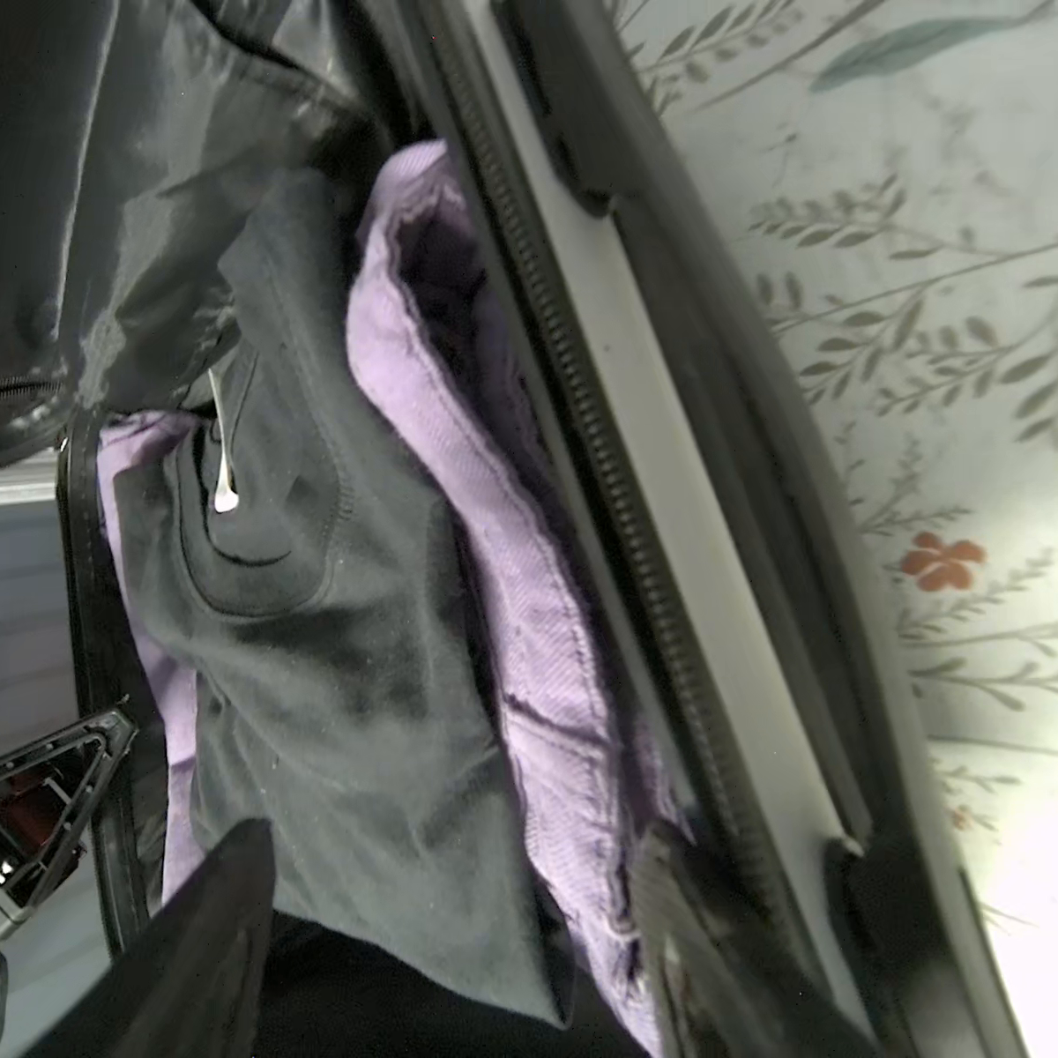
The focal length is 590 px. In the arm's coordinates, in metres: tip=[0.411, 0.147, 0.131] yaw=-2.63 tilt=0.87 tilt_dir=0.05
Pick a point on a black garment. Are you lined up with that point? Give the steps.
Black garment: at (304, 592)
Where the gripper would land if lowered vertically: (574, 774)
Offset right in the picture: about -0.110 m
Offset up in the picture: about 0.014 m
Picture right, in the arm's axes = (cos(yaw), sin(yaw)) = (cos(-2.63), sin(-2.63)) = (-0.872, -0.490)
Picture up, in the arm's axes = (-sin(yaw), cos(yaw)) = (0.490, -0.872)
Move = offset right * picture right + offset up * picture up = -0.110 * (-0.872, -0.490) + 0.014 * (0.490, -0.872) = (0.103, 0.042) m
Target = tip + move = (0.411, 0.147) + (0.103, 0.042) = (0.514, 0.189) m
Length of the move = sqrt(0.103^2 + 0.042^2) = 0.111 m
Lined up (within 0.02 m)? 0.111 >= 0.02, so no
